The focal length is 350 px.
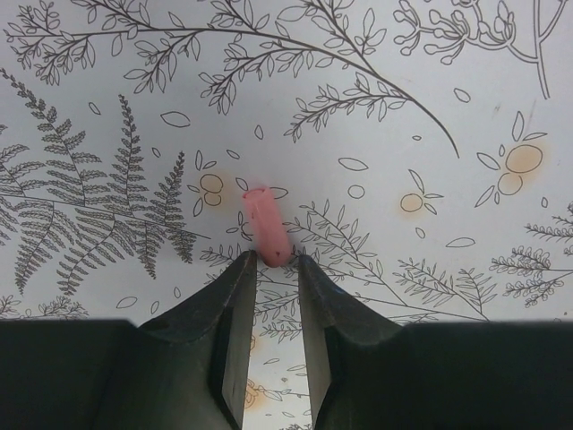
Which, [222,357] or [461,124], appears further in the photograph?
[461,124]

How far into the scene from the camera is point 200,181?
0.450 ft

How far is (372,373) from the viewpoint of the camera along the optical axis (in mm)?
42

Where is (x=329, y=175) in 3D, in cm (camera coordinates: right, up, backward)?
(1.9, 1.6, -13.4)

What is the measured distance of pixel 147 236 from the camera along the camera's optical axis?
0.149m

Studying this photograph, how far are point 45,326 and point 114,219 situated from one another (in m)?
0.122

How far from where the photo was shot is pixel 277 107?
0.406 ft

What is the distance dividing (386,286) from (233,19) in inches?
4.77

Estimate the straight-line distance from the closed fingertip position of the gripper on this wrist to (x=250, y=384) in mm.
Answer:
83

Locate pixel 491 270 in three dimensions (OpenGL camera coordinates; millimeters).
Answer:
(92, -23, -150)

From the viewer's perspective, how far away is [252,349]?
0.177 meters

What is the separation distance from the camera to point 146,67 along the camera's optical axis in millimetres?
119

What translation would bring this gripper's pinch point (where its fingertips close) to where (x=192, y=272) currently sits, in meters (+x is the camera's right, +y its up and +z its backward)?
(-0.037, -0.006, -0.007)

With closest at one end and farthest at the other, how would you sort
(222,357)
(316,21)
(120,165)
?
(222,357), (316,21), (120,165)

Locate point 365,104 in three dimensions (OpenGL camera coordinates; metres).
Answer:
(0.030, 0.040, -0.122)

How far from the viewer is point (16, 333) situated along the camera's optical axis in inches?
1.31

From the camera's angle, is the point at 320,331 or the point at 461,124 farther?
the point at 461,124

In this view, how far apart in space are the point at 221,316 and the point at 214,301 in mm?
11

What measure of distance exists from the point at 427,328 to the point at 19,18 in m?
0.149

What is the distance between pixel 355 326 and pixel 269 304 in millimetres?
93

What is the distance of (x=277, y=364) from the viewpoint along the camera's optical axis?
18.0 cm

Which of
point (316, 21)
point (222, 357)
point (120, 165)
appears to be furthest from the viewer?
point (120, 165)

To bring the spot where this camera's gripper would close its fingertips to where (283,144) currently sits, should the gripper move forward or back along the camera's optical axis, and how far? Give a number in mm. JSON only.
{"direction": "back", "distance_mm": 20}

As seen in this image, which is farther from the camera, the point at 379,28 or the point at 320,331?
the point at 379,28

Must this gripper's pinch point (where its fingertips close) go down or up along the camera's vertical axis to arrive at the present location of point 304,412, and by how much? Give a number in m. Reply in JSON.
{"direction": "down", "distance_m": 0.092}

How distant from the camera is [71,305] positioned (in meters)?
0.169

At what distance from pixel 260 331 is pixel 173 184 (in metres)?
0.083
